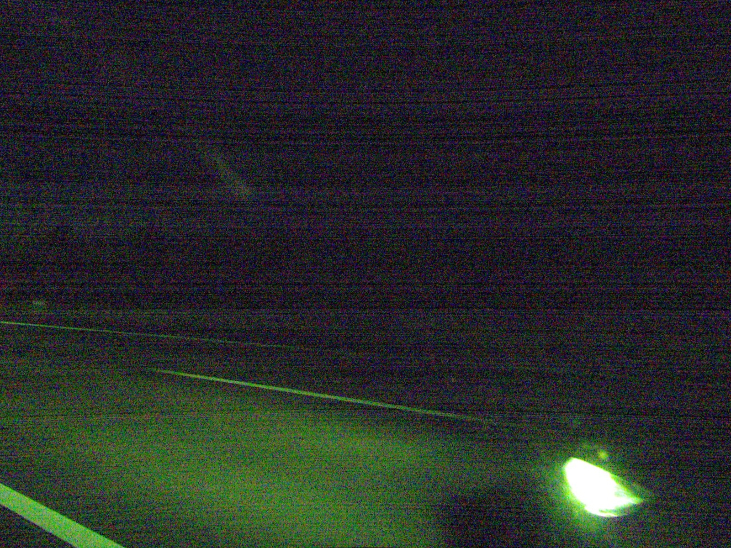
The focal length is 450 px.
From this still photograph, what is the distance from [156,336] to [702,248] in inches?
949

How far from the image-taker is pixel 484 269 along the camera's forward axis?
143ft

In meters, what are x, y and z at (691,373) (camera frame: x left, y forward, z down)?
(-5.99, 8.31, 1.75)

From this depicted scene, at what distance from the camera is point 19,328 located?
16604mm

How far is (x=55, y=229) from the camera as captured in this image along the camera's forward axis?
55.6 metres

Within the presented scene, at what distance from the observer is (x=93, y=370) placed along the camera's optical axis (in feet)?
26.9

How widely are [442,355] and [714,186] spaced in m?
20.1

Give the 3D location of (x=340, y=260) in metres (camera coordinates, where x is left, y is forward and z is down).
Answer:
(2.70, 47.83, -1.42)

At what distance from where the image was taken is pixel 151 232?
176ft

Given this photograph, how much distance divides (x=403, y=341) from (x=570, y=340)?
4.52m

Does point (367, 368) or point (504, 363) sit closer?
point (367, 368)

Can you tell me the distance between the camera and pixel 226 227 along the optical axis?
4409 centimetres

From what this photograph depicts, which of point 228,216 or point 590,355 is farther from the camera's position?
point 228,216

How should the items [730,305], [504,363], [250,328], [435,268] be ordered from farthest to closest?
[435,268]
[730,305]
[250,328]
[504,363]

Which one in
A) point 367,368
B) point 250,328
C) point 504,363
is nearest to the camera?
point 367,368

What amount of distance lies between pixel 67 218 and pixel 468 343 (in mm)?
60820

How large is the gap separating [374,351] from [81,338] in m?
9.11

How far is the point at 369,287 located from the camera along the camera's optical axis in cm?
3852

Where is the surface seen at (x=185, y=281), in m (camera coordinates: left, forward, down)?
(19.01, 46.97, 0.79)

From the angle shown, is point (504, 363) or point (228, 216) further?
point (228, 216)

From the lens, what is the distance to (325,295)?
37.2m

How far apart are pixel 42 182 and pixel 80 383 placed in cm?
8927

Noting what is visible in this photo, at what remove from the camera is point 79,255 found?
55054 millimetres
